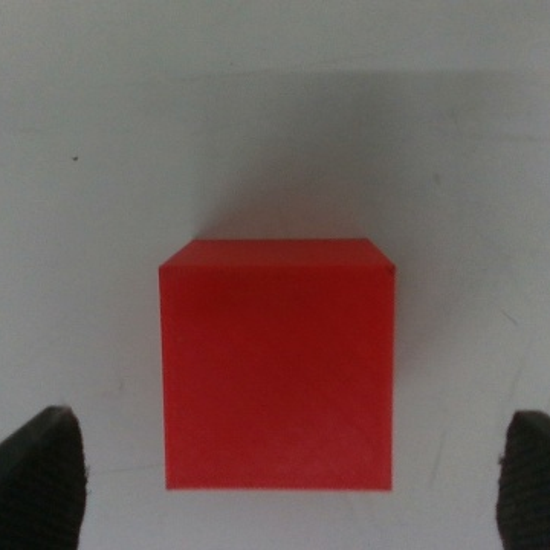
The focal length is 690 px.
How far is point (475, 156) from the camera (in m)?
0.187
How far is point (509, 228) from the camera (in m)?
0.190
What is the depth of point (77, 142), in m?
0.189
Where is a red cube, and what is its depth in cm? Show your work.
Location: (278, 364)
Opposite edges: (162, 365), (393, 365)
Apparent span = 393 − 162 = 231 px
True span ≈ 5.0 cm
Distance = focal length × true span / apparent span = 690 × 5.0 / 231 = 14.9 cm
